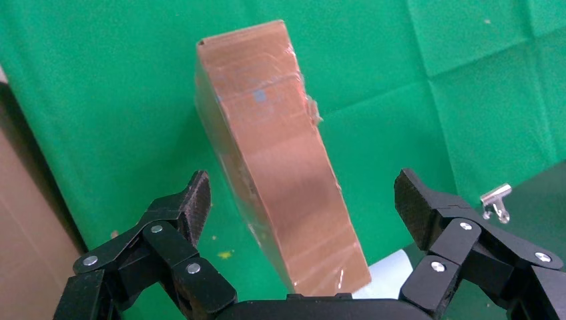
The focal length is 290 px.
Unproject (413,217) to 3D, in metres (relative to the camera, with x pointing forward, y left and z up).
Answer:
(0.138, -0.062, -0.026)

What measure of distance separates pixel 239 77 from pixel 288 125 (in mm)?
39

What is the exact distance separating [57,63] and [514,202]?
2.813 ft

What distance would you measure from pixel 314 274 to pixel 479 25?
600mm

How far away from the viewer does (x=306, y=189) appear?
0.606ft

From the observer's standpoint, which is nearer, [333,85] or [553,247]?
[333,85]

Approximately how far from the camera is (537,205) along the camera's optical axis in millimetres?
656

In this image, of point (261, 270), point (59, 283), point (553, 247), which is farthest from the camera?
point (553, 247)

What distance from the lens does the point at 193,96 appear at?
1.327 ft

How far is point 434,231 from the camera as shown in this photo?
0.391ft

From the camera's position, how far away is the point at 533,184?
640 mm

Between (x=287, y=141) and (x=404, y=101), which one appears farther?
(x=404, y=101)

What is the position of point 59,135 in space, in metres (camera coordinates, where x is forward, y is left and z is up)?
(0.371, 0.290, 0.036)

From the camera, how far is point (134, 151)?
39.6cm

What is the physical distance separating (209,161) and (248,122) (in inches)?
10.61

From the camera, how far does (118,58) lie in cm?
37.2

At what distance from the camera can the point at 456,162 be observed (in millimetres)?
559

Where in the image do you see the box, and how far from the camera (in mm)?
[273,153], 176 mm
